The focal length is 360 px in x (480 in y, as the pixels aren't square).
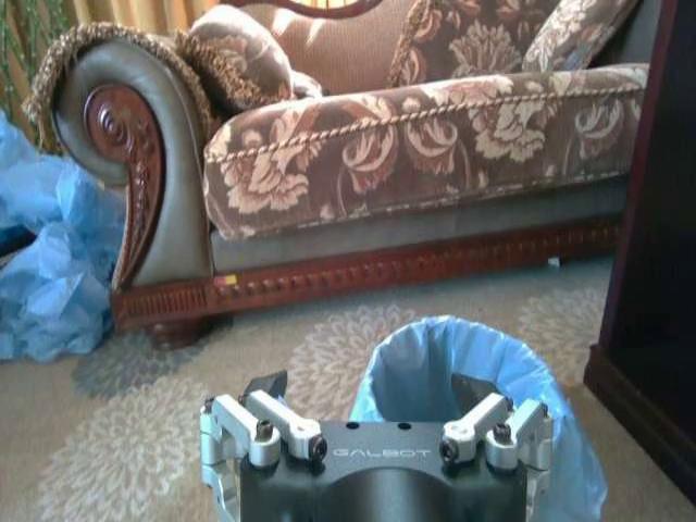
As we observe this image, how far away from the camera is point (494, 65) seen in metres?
1.405

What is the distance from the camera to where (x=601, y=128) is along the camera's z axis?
3.007 ft

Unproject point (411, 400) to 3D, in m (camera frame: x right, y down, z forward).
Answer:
(0.081, 0.142, 0.500)

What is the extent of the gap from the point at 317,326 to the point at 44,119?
0.732 meters

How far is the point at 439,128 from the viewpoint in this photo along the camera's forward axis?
858 mm

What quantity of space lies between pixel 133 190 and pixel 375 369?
71.8 centimetres

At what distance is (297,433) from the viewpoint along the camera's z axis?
134 mm

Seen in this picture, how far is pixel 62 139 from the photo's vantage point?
77.7cm

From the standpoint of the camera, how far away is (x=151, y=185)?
2.782ft

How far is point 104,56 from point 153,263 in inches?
14.47

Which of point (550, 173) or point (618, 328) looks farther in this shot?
point (550, 173)

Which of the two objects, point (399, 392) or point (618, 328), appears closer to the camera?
point (399, 392)

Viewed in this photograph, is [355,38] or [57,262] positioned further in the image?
[355,38]

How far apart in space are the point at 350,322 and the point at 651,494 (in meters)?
0.695

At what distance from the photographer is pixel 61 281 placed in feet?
3.172

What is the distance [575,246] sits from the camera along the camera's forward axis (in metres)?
1.087

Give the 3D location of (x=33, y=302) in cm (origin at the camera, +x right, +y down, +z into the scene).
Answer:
(-85.1, 7.4, 93.5)

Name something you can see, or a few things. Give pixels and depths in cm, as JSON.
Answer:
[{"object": "garbage bag", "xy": [496, 353], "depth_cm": 47.8}]
